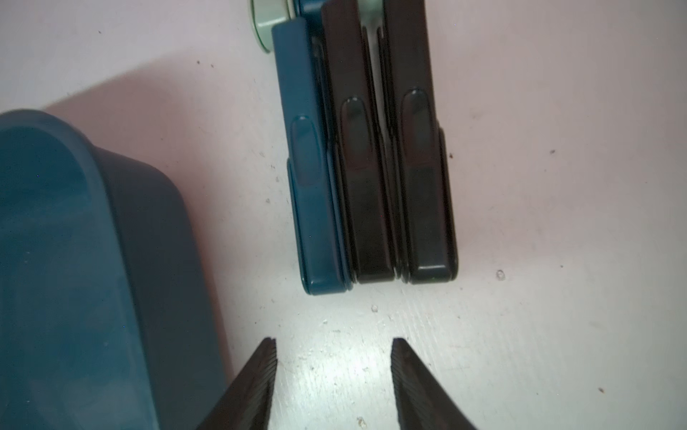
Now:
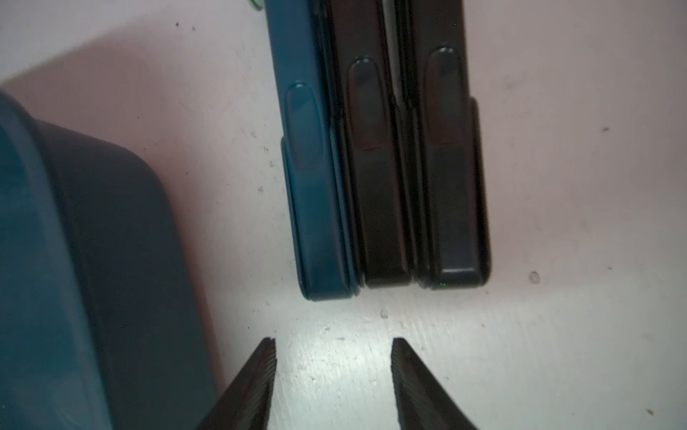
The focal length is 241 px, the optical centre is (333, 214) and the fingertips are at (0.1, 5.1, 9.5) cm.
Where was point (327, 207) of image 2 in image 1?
[325, 215]
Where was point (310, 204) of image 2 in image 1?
[311, 213]
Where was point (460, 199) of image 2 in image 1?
[431, 209]
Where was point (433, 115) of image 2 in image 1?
[408, 142]
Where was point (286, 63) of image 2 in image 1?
[291, 100]
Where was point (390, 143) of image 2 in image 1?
[376, 163]
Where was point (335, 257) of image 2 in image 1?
[331, 258]
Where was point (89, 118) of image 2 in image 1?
[120, 140]
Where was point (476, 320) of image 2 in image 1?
[452, 312]
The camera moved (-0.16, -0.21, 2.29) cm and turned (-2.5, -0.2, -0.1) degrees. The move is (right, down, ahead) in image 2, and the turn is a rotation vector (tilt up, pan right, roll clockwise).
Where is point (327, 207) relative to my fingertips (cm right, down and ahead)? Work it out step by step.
In image 1: (325, 215)
Lens distortion: small
With the camera's turn undone = (325, 215) rotated by (2.5, 0.2, 0.1) degrees = (326, 204)
Disparity in y = 204 - 207 = -3 px, too small to triangulate
Depth by eye ≈ 10.6 cm
Right of the camera = (x - centre x) · depth / focal length = (327 - 333) · 10.6 / 241 = -0.3 cm
Down from the camera = (y - centre y) · depth / focal length = (207 - 214) · 10.6 / 241 = -0.3 cm
From the fingertips = (right, down, depth) - fingertips = (-0.3, -0.3, 10.6) - (0.1, 5.1, 9.5) = (-0.4, -5.4, 1.1) cm
Between the fingers? no
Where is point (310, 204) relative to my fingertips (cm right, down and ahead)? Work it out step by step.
In image 1: (311, 213)
Lens distortion: small
With the camera's turn undone = (311, 213) rotated by (2.5, 0.2, 0.1) degrees = (312, 202)
Disparity in x = 312 - 310 = 2 px, too small to triangulate
Depth by eye ≈ 10.7 cm
Right of the camera = (x - centre x) · depth / focal length = (310 - 333) · 10.7 / 241 = -1.0 cm
Down from the camera = (y - centre y) · depth / focal length = (204 - 214) · 10.7 / 241 = -0.4 cm
From the fingertips = (right, down, depth) - fingertips = (-1.0, -0.4, 10.7) - (0.1, 5.1, 9.5) = (-1.1, -5.5, 1.2) cm
Between the fingers? no
